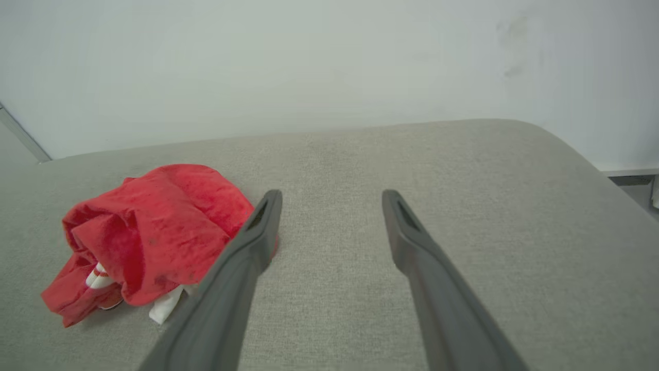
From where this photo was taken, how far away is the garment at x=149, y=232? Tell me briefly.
19.6 centimetres, roughly.
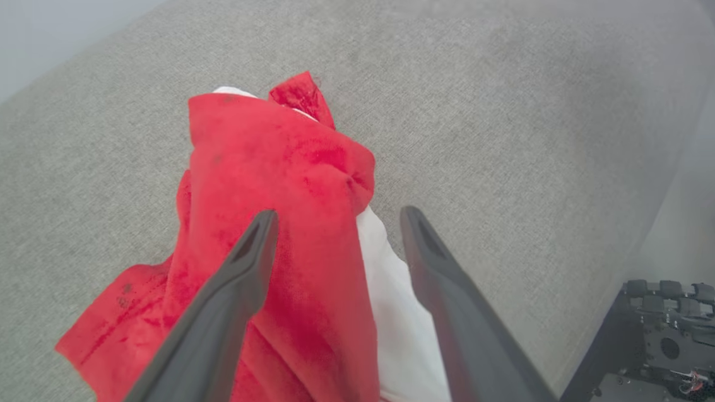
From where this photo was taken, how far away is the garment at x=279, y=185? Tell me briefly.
14.3 centimetres, roughly.
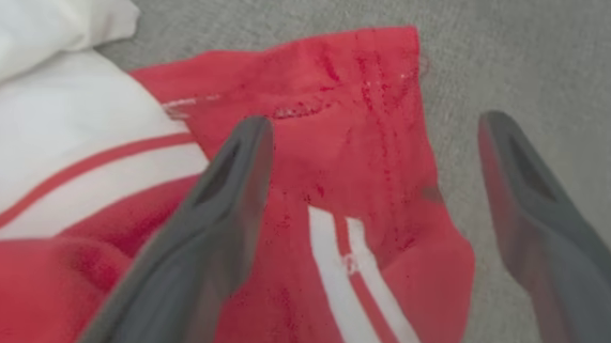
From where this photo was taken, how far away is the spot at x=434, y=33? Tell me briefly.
16.9 centimetres, roughly.
